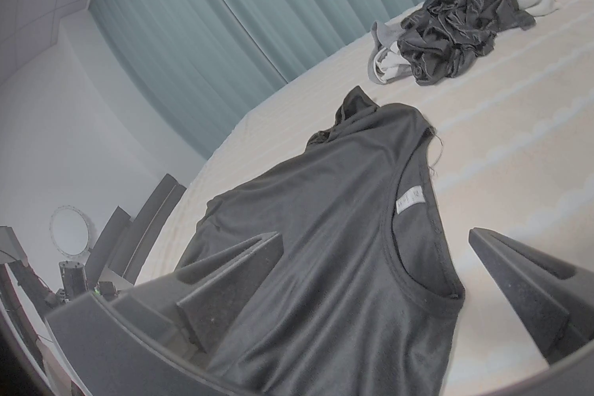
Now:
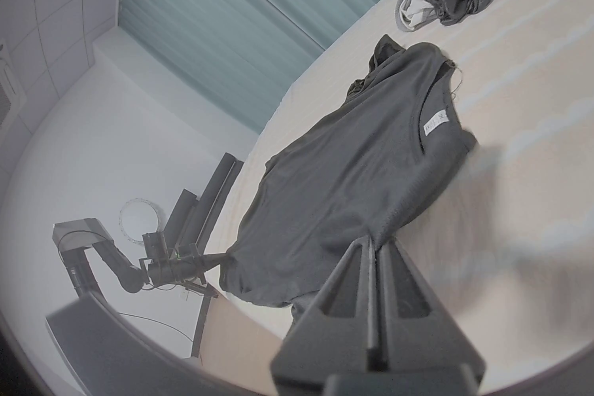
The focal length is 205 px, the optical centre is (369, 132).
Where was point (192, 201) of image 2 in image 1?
[125, 222]
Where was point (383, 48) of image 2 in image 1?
[353, 100]
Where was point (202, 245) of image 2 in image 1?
[132, 278]
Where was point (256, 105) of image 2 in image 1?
[207, 127]
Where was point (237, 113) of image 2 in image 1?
[185, 133]
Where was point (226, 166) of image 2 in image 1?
[166, 189]
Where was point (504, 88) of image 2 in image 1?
[489, 170]
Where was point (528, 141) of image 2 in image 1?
[517, 236]
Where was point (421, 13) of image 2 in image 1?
[396, 68]
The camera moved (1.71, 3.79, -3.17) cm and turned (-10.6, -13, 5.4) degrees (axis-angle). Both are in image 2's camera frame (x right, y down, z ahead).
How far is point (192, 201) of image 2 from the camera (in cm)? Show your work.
Same point in image 1: (125, 222)
Lens distortion: too large to triangulate
Depth ≈ 169.9 cm
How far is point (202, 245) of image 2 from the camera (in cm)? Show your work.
Same point in image 1: (132, 278)
Lens distortion: too large to triangulate
Depth ≈ 154.0 cm
